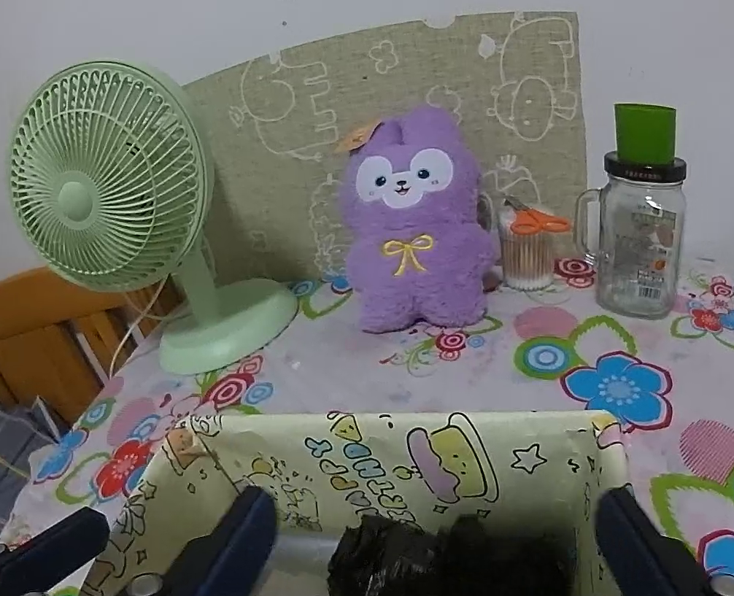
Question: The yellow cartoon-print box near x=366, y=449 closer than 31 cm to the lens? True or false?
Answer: true

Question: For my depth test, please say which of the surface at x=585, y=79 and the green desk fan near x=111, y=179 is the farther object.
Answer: The surface at x=585, y=79 is the more distant one.

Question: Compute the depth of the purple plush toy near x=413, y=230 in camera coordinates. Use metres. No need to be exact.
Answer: Depth: 0.39 m.

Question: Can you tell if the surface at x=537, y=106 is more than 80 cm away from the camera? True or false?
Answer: false

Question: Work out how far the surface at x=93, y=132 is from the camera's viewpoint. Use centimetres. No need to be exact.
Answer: It's roughly 29 cm from the lens.

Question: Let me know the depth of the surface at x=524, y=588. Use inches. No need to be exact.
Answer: About 6 in from the camera.

